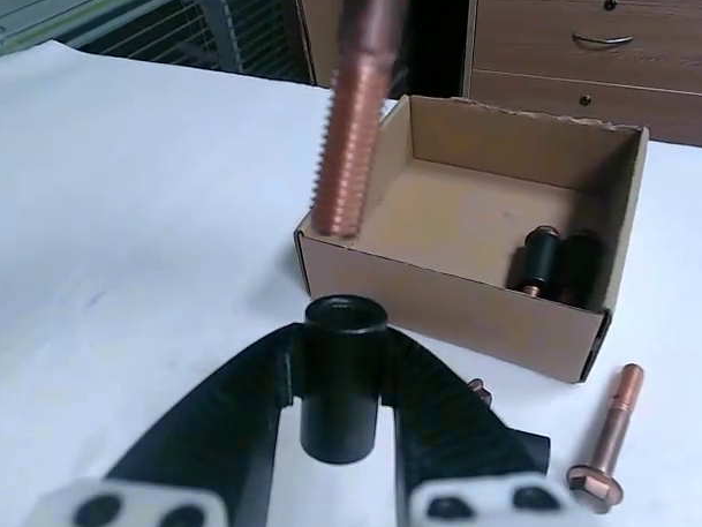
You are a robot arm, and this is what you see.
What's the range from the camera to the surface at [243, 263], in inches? Roughly 12.9 inches.
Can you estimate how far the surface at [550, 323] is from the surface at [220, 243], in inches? Roughly 8.4 inches.
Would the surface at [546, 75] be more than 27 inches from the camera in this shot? Yep.
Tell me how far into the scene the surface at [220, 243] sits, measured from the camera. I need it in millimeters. Roughly 344 millimeters.
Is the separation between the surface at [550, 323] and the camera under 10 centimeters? Nope.
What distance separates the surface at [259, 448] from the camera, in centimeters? Roughly 9.3 centimeters.
